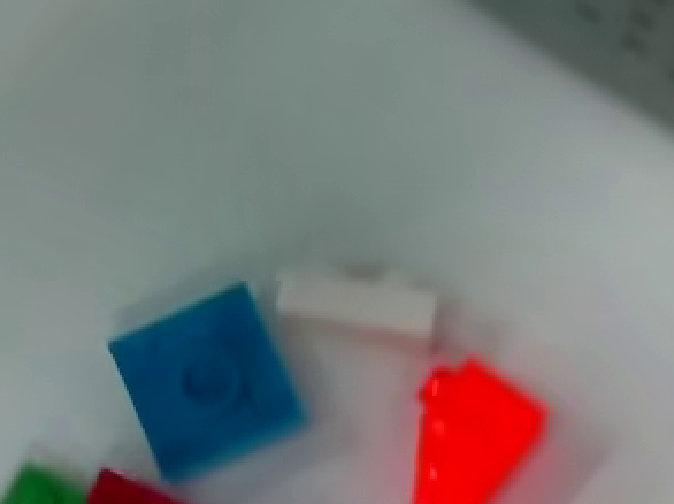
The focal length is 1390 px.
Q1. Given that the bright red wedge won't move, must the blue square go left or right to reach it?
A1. right

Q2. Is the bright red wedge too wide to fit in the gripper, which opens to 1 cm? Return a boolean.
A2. true

